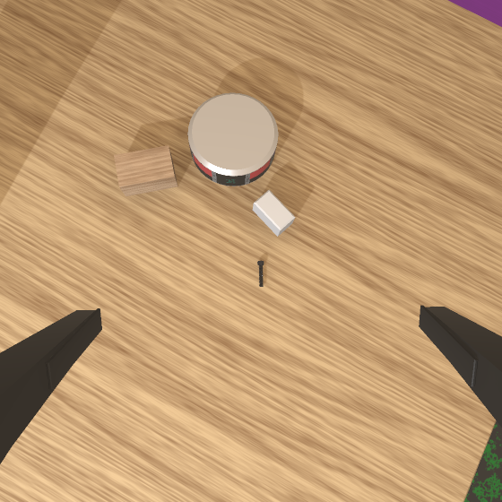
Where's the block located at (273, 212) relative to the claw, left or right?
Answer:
right
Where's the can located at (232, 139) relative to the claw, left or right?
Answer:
left
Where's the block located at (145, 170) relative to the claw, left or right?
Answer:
left
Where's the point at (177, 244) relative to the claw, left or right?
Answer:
left
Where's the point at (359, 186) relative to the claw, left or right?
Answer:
right
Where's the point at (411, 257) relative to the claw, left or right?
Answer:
right
